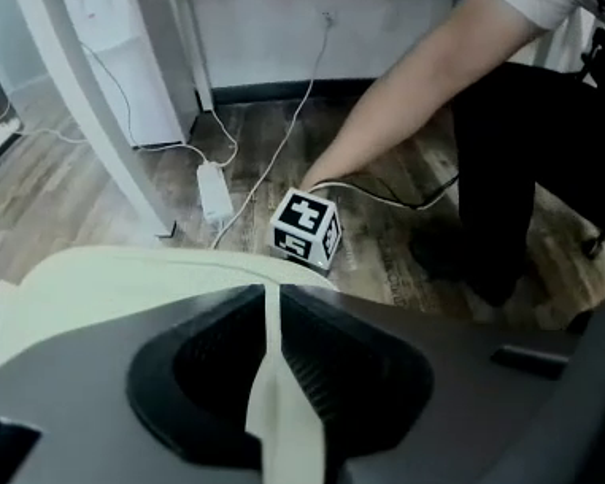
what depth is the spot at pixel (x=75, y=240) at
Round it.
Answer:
The depth is 59 cm.
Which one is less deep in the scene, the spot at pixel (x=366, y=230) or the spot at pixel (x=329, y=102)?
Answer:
The spot at pixel (x=366, y=230) is in front.
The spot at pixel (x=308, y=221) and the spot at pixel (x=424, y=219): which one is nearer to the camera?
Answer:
The nearer one is the spot at pixel (x=308, y=221).
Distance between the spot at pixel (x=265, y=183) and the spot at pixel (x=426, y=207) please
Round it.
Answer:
About 50 cm apart.
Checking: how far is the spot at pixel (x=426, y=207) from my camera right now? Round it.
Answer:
70 cm from the camera.
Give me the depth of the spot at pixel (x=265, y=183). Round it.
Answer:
Maybe 73 cm.
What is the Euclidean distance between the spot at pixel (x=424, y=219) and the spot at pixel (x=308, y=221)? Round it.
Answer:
approx 51 cm
